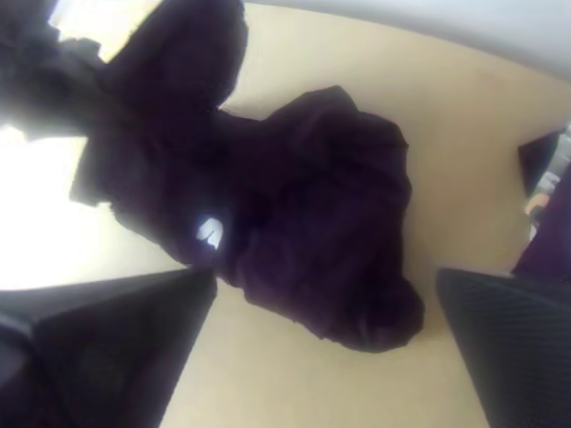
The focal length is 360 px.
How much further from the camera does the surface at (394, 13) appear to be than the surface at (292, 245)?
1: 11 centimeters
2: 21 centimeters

2

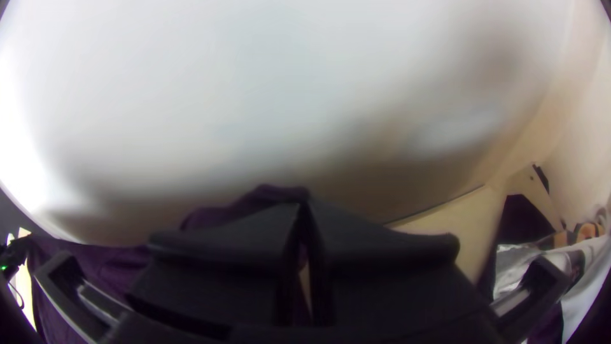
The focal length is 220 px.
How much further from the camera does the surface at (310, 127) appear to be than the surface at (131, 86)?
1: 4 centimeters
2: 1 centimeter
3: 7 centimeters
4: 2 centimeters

3

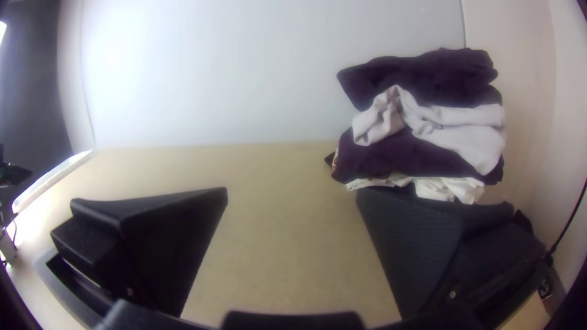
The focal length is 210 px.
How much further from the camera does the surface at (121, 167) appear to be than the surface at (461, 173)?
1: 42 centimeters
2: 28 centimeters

2

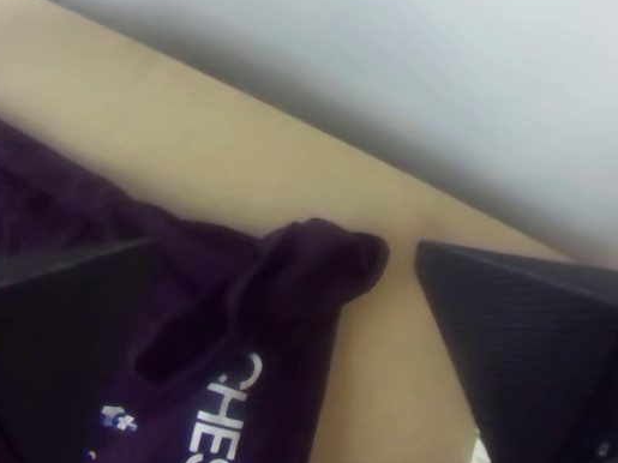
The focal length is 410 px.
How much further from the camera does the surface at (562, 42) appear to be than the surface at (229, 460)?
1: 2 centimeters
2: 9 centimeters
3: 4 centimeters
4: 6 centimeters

2

